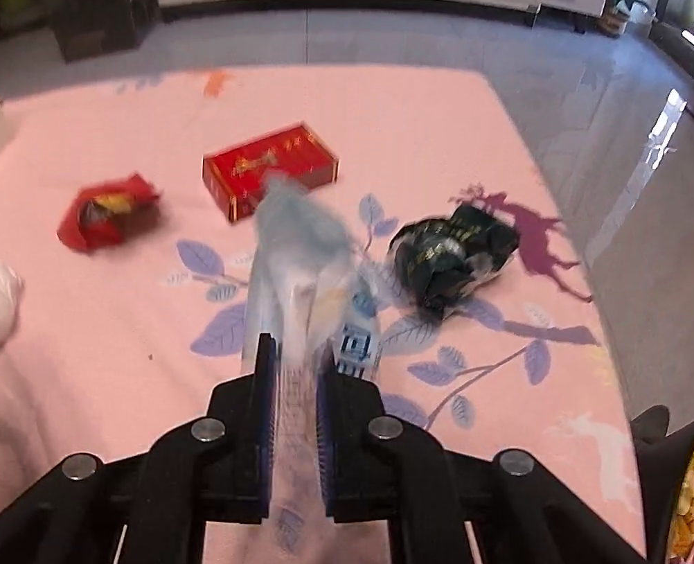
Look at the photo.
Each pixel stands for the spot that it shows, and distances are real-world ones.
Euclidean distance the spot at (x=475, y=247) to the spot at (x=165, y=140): 29.0 centimeters.
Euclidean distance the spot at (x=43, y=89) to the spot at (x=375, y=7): 143.1 centimeters.
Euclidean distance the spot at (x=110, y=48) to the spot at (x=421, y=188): 166.3 centimeters.
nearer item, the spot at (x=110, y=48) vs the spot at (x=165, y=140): The spot at (x=165, y=140).
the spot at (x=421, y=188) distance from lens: 33.2 centimeters.
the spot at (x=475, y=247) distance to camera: 24.6 centimeters.
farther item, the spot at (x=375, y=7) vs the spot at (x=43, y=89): The spot at (x=375, y=7).
